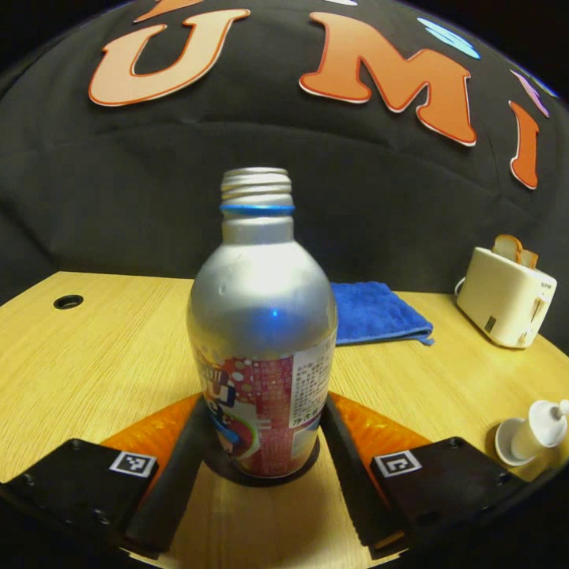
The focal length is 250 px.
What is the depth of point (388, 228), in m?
0.468
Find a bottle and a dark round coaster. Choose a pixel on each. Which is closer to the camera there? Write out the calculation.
Bottle: at (262, 317), depth ≈ 8.6 cm
Dark round coaster: at (217, 457), depth ≈ 14.5 cm
Depths: 8.6 < 14.5
Closer to the camera: bottle
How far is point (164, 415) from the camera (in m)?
0.109
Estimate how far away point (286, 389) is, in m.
0.095
